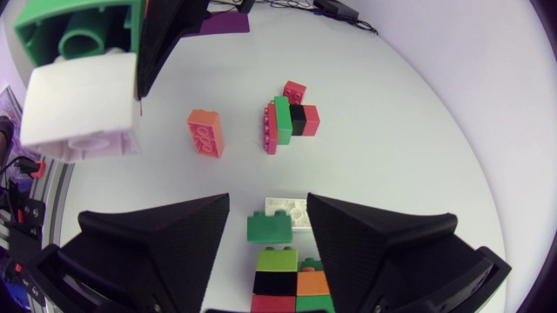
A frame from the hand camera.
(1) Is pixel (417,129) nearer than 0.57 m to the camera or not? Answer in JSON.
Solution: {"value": true}
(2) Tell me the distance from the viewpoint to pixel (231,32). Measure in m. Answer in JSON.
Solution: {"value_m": 0.476}
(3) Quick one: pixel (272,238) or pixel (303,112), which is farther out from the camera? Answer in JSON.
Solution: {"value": "pixel (303,112)"}
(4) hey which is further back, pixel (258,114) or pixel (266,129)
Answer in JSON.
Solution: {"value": "pixel (258,114)"}
